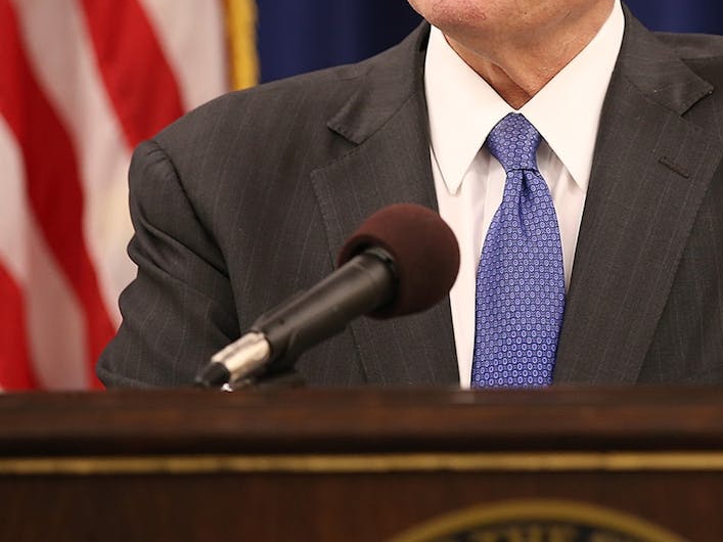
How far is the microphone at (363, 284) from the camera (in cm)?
527.5
